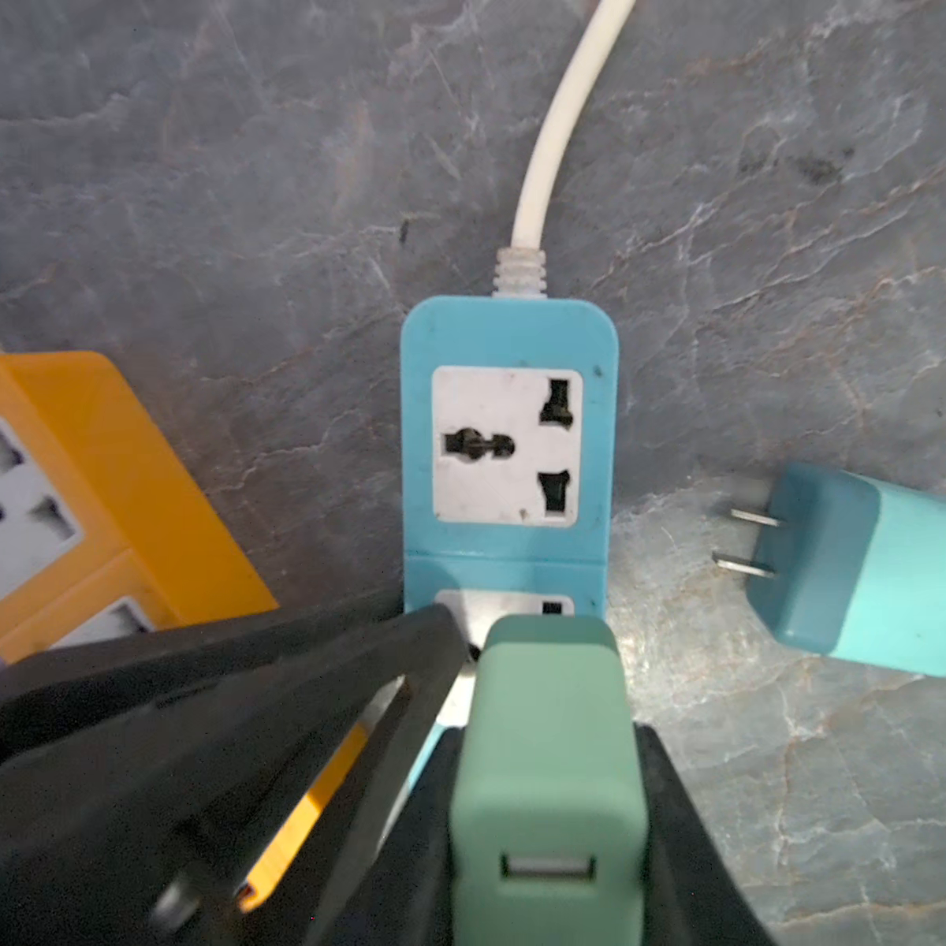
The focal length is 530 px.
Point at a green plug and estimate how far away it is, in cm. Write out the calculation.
Pixel: (545, 737)
Edges: (454, 780), (642, 780)
Span in the image = 642 - 454 = 188 px
Real span ≈ 2.5 cm
Distance from the camera = focal length * real span / span in the image = 530 * 2.5 / 188 = 7.0 cm
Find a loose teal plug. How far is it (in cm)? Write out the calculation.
Pixel: (866, 566)
Edges: (829, 655), (878, 481)
Span in the image = sqrt((878 - 829)^2 + (655 - 481)^2) = 181 px
Real span ≈ 4.1 cm
Distance from the camera = focal length * real span / span in the image = 530 * 4.1 / 181 = 12.0 cm
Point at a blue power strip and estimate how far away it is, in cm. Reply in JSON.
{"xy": [506, 442], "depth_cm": 12.1}
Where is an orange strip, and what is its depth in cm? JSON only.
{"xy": [50, 485], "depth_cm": 12.8}
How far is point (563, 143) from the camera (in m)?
0.131
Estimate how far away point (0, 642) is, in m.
0.136
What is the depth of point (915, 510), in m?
0.124
